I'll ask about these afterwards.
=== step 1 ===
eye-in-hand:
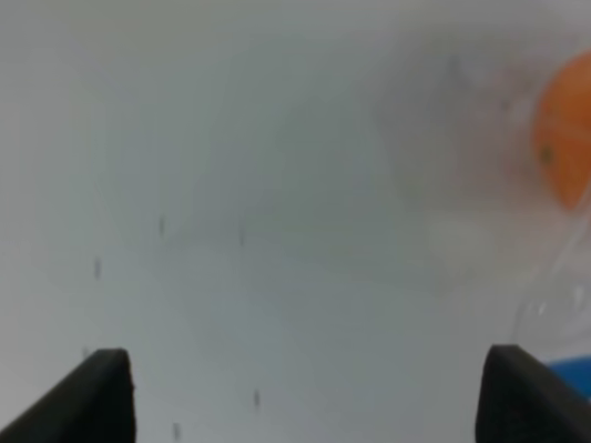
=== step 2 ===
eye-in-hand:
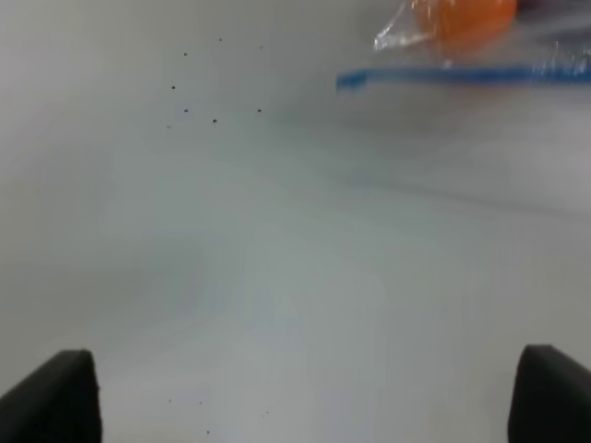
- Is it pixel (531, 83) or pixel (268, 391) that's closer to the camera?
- Pixel (268, 391), it seems.
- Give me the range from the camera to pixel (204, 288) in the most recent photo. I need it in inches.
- Depth: 16.9 in.
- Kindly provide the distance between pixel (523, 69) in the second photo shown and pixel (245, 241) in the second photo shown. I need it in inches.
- roughly 10.1 in
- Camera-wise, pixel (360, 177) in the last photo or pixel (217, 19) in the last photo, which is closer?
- Going with pixel (360, 177) in the last photo.
